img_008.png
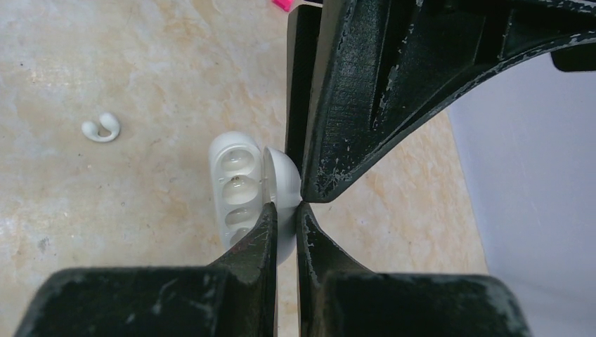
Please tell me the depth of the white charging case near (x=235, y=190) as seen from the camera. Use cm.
14.4 cm

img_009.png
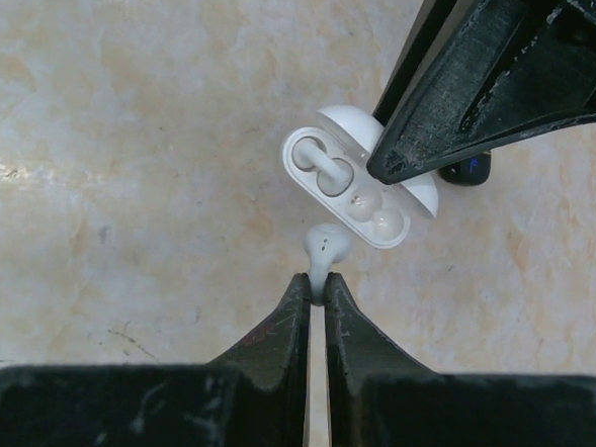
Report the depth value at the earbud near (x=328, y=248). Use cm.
14.1 cm

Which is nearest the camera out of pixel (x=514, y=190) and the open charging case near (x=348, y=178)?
The open charging case near (x=348, y=178)

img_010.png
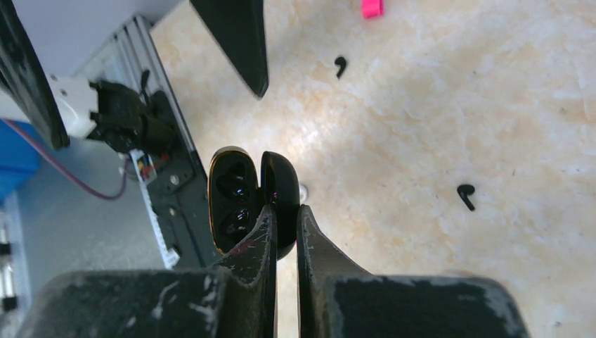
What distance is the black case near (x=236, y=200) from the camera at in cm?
14.3 cm

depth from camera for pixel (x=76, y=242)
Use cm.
58.5 cm

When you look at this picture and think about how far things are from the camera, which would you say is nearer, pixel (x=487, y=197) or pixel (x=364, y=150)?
Pixel (x=487, y=197)

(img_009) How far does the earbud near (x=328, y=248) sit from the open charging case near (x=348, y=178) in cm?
4.4 cm

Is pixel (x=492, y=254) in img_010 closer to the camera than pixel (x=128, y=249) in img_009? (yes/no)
No

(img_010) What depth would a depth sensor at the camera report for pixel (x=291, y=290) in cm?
12.4 cm

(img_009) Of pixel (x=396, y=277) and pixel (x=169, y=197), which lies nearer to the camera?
Pixel (x=169, y=197)

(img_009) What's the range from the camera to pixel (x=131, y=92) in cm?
27.7 cm

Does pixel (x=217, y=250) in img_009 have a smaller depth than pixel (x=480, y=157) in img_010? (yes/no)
Yes

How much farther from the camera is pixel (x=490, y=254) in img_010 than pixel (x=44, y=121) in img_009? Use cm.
7.4 cm

